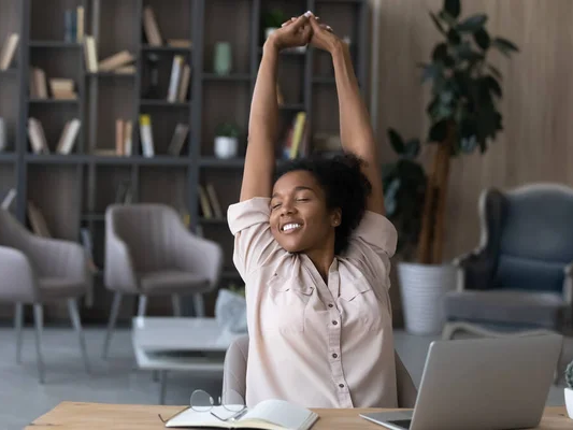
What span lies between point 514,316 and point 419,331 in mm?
1536

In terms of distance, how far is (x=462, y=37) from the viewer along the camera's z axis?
7178mm

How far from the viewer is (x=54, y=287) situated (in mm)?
5113

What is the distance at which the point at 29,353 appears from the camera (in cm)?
566

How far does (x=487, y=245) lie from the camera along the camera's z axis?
586cm

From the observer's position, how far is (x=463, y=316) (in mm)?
5357

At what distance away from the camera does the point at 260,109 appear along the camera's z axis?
2.27 metres

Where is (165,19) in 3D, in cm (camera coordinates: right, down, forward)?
(-90, -144, 698)

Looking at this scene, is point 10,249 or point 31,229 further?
point 31,229

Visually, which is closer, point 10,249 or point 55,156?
point 10,249

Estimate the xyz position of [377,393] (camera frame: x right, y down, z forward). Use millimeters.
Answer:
(197, 385, 2038)

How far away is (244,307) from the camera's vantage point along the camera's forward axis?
4748mm

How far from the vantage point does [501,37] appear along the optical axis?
7.18 meters

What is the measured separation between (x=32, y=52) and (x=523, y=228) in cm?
366

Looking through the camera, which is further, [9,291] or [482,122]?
[482,122]

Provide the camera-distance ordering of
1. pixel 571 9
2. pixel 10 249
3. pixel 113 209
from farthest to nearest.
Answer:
pixel 571 9, pixel 113 209, pixel 10 249

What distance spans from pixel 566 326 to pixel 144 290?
242cm

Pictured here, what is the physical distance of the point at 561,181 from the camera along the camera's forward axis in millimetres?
7329

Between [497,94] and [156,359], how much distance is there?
11.2ft

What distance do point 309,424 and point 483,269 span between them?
4.19m

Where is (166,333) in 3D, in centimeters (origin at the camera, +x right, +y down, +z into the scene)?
(-58, 58, 458)

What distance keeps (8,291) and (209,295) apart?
6.95ft

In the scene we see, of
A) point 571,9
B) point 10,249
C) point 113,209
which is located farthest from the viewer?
point 571,9
